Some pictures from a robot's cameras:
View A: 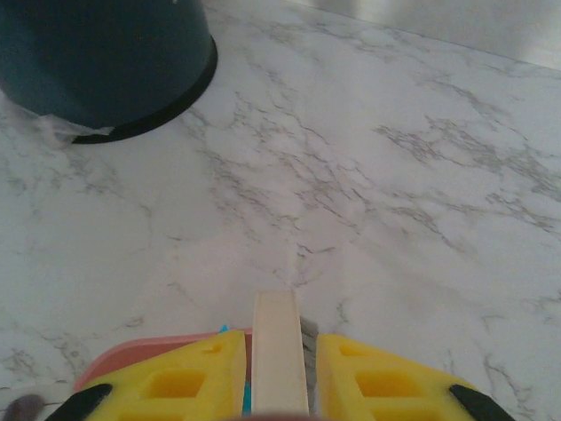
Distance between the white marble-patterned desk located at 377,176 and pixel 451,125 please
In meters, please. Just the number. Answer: 0.100
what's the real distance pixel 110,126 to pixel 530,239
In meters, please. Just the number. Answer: 0.383
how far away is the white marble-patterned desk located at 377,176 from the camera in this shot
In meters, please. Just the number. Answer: 0.313
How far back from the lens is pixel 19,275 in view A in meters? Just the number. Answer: 0.277
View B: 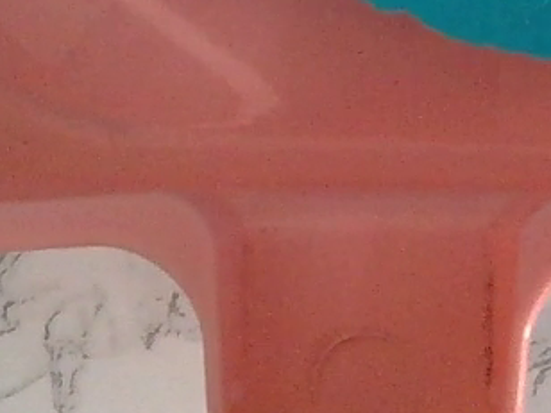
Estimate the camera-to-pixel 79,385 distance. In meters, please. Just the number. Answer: 0.129
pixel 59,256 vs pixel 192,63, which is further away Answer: pixel 59,256
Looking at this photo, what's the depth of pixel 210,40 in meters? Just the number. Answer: 0.091
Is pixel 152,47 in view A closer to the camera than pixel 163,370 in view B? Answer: No
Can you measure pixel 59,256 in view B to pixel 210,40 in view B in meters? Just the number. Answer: 0.049
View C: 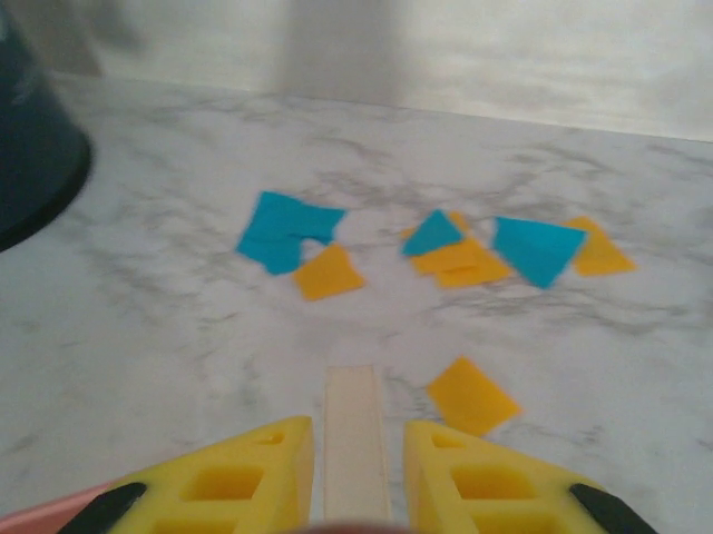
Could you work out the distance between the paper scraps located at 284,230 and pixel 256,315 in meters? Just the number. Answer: 0.089
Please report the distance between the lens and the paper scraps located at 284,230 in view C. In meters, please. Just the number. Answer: 0.398
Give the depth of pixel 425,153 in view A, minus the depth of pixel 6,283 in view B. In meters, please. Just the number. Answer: 0.202
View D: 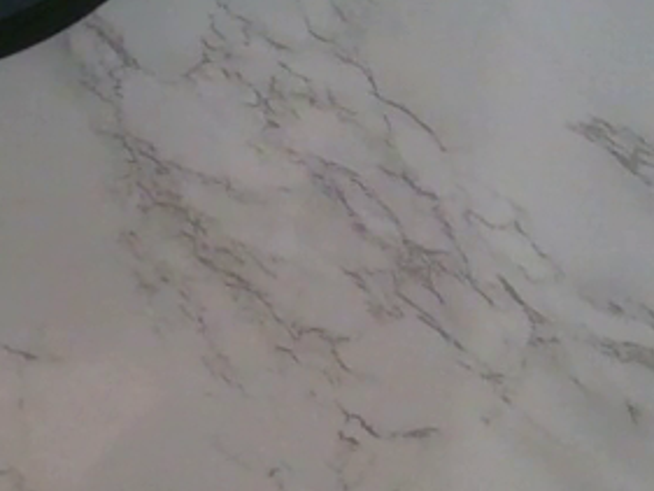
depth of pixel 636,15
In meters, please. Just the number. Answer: 0.389
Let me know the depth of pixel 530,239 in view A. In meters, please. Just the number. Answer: 0.275
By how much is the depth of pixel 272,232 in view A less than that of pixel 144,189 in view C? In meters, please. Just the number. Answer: 0.145
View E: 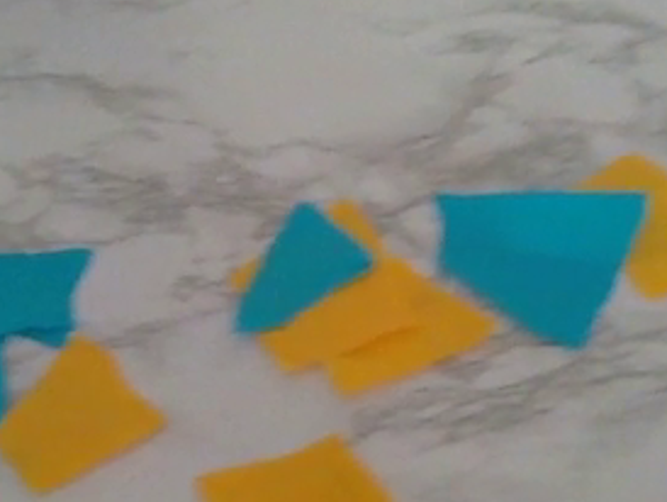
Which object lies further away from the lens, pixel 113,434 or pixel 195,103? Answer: pixel 195,103
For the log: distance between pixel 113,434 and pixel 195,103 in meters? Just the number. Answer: 0.164
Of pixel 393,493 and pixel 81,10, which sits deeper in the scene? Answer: pixel 81,10
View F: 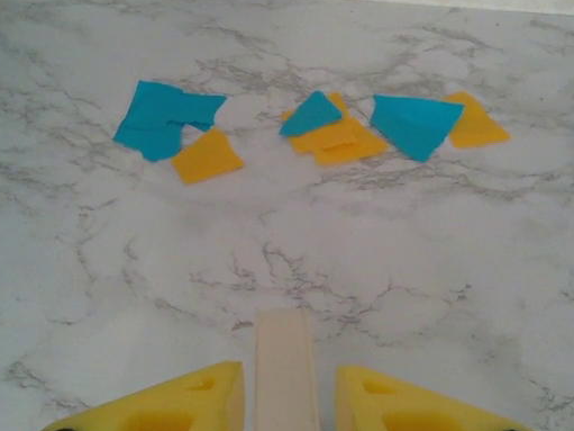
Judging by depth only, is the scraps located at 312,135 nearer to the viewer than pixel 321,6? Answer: Yes
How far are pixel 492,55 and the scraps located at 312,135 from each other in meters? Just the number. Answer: 0.216
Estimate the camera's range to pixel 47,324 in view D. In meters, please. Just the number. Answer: 0.285
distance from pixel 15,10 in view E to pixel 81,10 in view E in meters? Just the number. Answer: 0.033
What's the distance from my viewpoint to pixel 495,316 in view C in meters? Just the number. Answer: 0.344
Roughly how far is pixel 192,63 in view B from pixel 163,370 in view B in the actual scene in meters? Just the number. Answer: 0.060
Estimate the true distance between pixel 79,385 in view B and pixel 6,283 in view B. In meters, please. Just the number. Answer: 0.022
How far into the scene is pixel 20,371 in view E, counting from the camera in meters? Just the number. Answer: 0.339
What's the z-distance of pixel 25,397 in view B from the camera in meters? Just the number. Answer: 0.130
